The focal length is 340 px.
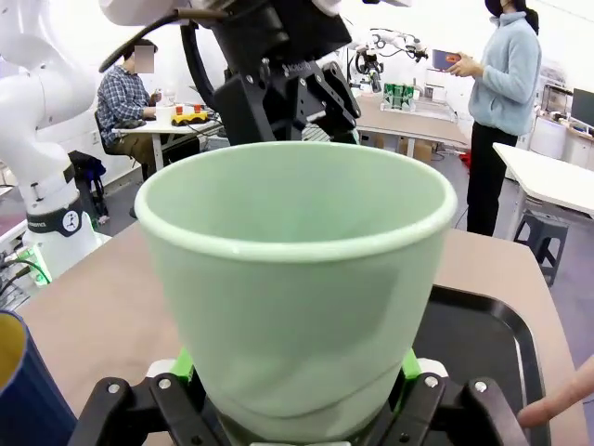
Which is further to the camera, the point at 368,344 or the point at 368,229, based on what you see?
the point at 368,229

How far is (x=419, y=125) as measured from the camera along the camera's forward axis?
1318 millimetres

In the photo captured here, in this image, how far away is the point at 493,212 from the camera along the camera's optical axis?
1.544 m

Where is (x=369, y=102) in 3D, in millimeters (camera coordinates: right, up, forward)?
(420, 754, 1844)

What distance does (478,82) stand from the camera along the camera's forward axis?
134.3 cm

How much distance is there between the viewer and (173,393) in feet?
0.275

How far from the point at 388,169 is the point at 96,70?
3237 mm

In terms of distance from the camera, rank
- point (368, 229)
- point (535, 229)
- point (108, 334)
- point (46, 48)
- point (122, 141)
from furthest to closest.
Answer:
1. point (122, 141)
2. point (535, 229)
3. point (46, 48)
4. point (108, 334)
5. point (368, 229)

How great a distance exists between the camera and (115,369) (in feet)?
0.809

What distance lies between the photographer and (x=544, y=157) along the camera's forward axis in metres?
1.036

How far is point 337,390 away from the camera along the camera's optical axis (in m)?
0.074

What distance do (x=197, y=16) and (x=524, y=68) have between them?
1506 millimetres

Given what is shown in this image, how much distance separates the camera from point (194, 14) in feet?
0.585

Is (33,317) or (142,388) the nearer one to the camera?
(142,388)

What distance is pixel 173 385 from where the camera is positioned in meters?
0.087

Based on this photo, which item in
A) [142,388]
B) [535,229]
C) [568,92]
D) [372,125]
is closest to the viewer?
[142,388]

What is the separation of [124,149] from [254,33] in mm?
2214

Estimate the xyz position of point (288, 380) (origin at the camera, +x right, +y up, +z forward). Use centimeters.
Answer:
(-0.2, -3.4, 7.0)

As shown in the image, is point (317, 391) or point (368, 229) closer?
point (317, 391)

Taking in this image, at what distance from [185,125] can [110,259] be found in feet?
4.398

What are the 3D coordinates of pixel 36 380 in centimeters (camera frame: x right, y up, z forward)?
(-13.5, -7.7, 12.2)

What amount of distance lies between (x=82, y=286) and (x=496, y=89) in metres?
1.601

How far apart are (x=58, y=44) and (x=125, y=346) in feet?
1.648
